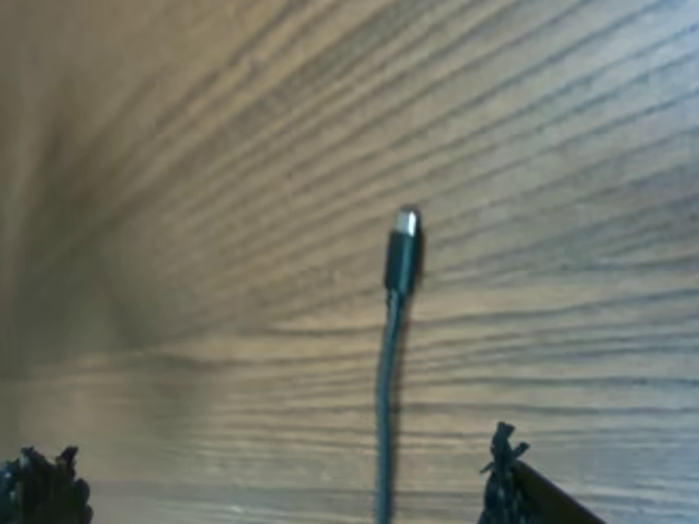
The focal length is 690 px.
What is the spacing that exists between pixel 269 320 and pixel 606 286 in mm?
135

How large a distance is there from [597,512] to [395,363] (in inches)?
3.18

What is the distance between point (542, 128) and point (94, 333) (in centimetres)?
26.1

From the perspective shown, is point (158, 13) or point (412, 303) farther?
point (158, 13)

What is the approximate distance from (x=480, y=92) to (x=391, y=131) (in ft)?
0.112

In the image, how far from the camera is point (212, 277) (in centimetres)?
30.3

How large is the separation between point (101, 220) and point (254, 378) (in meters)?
0.117

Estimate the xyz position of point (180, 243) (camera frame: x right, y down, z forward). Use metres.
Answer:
(-0.078, -0.008, 0.311)

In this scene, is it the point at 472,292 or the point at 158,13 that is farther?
the point at 158,13

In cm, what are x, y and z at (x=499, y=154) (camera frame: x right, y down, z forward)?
(4.6, -3.4, 21.9)

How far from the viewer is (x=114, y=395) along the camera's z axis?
0.367m

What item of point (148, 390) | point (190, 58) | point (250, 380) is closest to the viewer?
point (190, 58)

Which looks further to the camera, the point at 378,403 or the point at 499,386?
the point at 378,403

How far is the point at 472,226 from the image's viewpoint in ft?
0.754

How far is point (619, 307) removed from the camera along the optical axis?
8.28 inches

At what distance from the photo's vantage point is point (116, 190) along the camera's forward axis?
328 mm

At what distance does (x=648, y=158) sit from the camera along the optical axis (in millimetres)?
196

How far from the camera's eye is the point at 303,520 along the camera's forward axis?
1.001ft

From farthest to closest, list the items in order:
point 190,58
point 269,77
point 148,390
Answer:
point 148,390, point 190,58, point 269,77

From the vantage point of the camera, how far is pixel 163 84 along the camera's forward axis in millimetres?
294

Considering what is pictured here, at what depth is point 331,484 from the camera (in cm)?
29.1

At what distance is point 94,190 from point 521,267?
0.717 ft

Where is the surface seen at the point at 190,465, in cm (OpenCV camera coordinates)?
(-8.0, 10.1, 34.2)
